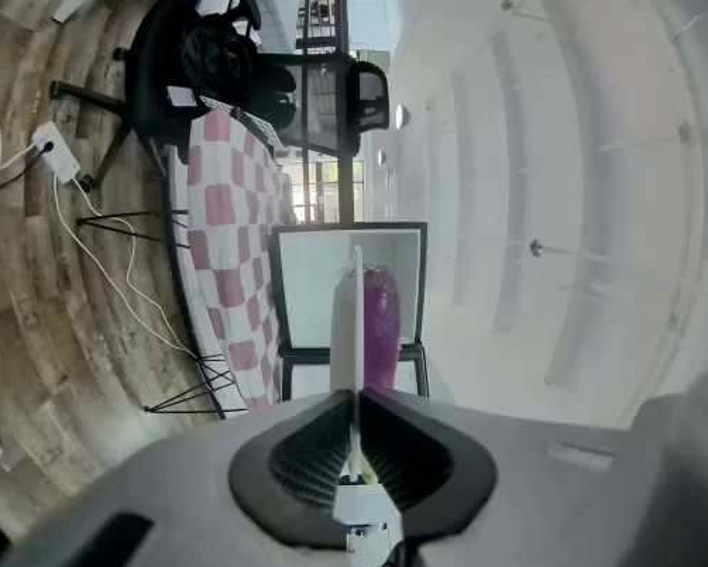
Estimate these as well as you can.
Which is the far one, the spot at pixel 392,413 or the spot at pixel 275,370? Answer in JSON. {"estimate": "spot at pixel 275,370"}
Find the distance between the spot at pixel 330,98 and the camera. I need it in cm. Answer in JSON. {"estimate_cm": 79.2}
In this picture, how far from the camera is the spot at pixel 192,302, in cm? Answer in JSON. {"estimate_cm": 113.1}
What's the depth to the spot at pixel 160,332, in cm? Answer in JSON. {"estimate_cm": 92.3}
